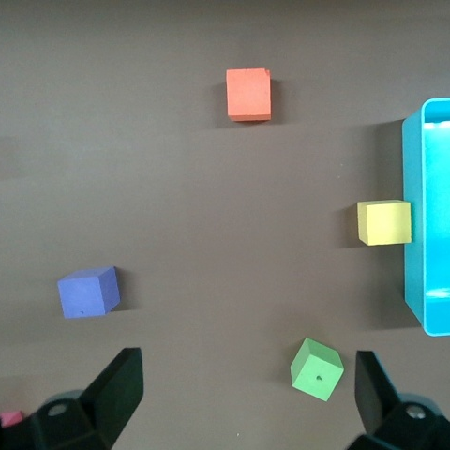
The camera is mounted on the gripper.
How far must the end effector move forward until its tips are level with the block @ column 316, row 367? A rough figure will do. About 37 cm
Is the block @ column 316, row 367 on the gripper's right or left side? Right
